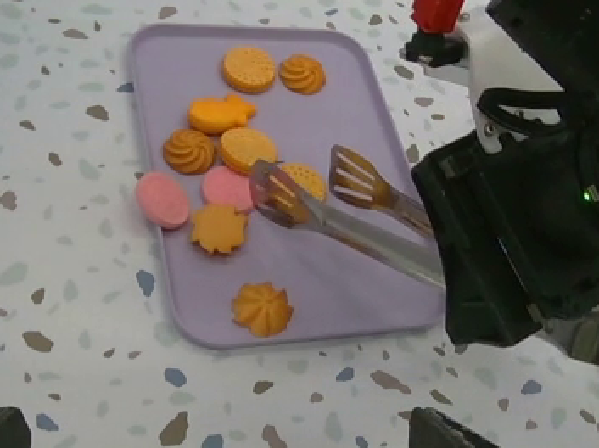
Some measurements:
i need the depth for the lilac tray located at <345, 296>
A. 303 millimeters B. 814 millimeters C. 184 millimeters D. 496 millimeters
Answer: D
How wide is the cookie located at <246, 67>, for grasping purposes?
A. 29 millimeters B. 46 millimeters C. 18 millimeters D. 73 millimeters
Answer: B
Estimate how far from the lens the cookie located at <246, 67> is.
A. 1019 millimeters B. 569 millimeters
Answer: B
